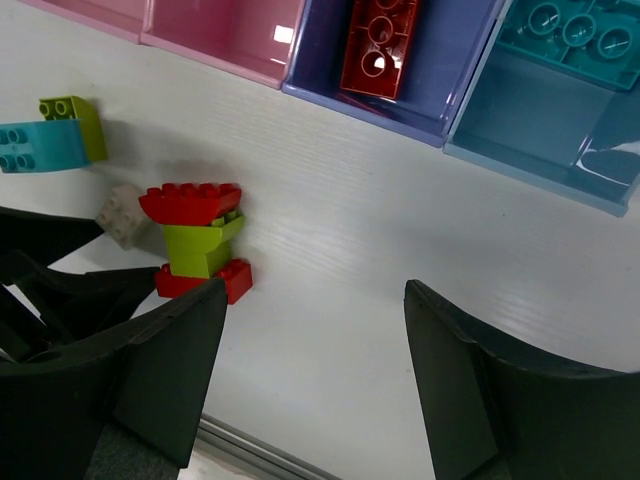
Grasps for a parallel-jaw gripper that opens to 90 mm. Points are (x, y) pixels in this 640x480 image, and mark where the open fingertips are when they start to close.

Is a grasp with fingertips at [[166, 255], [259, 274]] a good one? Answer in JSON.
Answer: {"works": true}

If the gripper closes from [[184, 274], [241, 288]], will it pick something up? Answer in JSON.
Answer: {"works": false, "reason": "too_narrow"}

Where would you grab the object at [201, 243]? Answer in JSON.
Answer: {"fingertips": [[182, 165], [217, 278]]}

